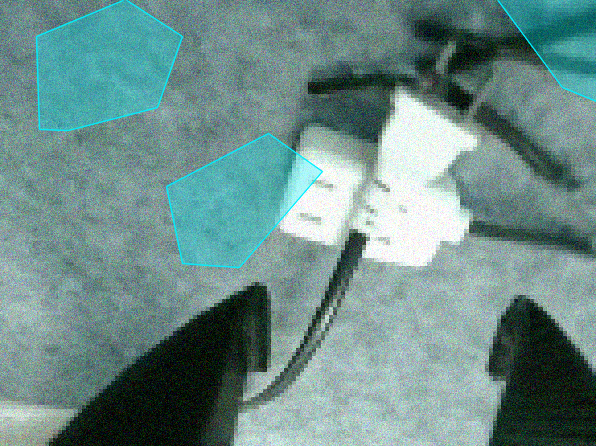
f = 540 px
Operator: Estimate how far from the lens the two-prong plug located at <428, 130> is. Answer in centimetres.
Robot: 13.6
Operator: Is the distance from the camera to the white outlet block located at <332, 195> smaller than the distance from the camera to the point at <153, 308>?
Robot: Yes.
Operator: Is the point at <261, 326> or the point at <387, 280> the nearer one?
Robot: point at <261, 326>
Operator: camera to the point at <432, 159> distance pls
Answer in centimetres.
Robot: 14.0
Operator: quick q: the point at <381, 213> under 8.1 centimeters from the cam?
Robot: No.
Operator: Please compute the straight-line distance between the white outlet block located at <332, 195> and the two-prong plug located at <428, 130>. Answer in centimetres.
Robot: 3.3
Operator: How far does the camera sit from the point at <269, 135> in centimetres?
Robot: 16.7
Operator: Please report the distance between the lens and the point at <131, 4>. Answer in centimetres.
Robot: 14.9
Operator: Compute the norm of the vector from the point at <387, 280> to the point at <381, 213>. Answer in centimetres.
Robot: 4.7
